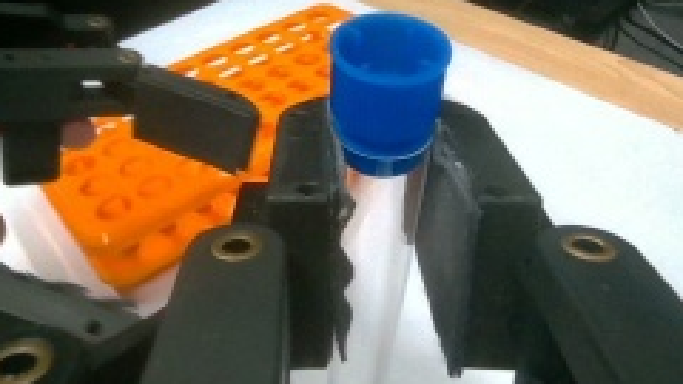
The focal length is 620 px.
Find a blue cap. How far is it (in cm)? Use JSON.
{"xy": [388, 46], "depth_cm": 7.2}
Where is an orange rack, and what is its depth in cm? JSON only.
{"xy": [138, 197], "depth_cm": 30.9}
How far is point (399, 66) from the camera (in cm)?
7.3
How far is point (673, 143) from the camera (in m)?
0.383
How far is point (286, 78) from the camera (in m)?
0.392
